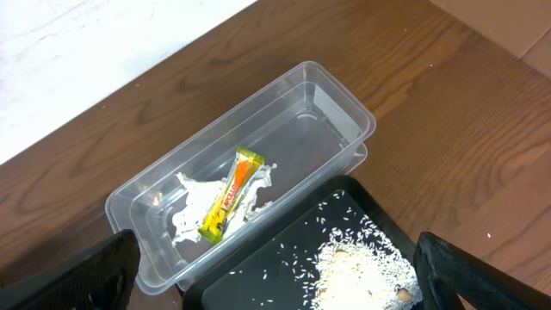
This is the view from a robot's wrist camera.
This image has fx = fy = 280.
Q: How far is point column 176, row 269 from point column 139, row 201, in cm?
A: Around 10.4 cm.
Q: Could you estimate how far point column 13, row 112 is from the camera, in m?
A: Maybe 0.443 m.
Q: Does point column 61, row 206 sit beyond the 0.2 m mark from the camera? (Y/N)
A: Y
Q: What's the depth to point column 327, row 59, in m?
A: Approximately 0.497 m.
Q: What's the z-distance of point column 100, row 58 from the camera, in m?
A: Close to 0.466 m.
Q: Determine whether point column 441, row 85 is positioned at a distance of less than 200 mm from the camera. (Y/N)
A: N
